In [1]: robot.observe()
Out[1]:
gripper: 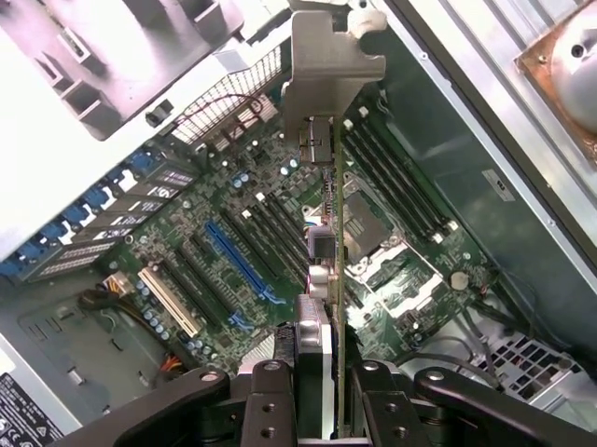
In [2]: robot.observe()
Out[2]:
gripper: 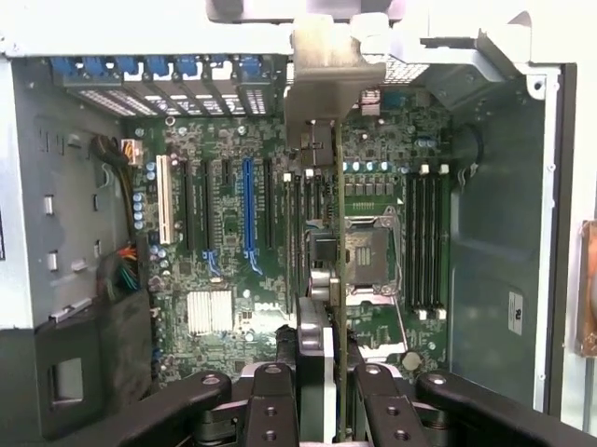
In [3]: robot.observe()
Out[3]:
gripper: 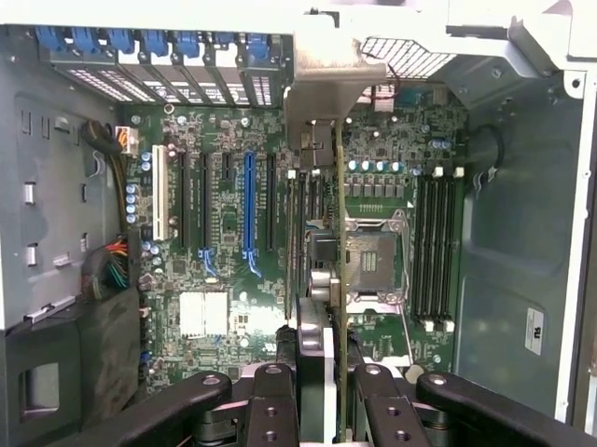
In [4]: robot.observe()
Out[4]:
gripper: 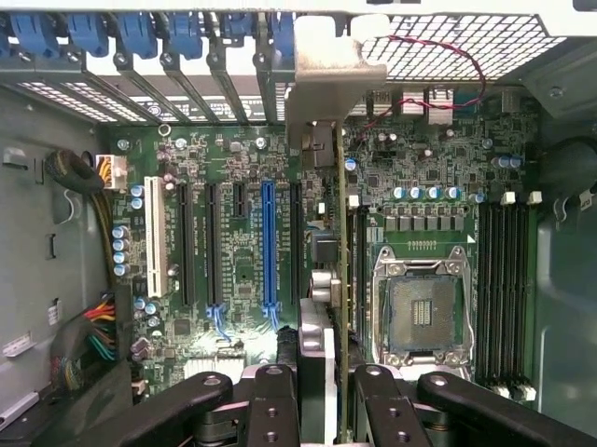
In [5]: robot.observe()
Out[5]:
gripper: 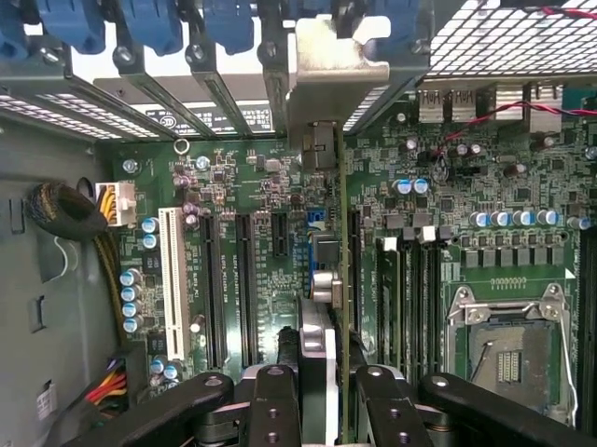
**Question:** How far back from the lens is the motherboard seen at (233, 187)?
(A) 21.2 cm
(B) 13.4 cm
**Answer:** A

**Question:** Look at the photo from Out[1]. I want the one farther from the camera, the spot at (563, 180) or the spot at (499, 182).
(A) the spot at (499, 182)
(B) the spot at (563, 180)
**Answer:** B

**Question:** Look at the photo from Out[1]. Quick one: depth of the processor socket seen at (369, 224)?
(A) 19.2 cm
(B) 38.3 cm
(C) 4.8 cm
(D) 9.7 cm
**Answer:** B

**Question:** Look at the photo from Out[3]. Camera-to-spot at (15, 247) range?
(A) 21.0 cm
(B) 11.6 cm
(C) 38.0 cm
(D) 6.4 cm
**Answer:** A

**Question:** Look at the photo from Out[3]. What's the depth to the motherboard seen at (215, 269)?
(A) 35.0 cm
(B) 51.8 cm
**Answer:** A

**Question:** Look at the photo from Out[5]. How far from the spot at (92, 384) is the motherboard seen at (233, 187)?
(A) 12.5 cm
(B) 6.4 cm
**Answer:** A

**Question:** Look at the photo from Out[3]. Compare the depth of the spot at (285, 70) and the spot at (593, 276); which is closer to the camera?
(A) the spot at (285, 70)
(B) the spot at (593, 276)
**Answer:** B

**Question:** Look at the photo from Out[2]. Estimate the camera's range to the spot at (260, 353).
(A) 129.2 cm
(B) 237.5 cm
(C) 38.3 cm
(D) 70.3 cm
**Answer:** C

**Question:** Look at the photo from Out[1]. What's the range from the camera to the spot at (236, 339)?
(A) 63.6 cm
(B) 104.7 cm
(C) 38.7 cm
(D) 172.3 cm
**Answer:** C

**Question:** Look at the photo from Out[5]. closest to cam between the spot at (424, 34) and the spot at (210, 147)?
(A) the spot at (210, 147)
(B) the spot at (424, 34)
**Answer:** B

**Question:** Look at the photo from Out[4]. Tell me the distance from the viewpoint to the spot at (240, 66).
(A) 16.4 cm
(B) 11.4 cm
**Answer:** A

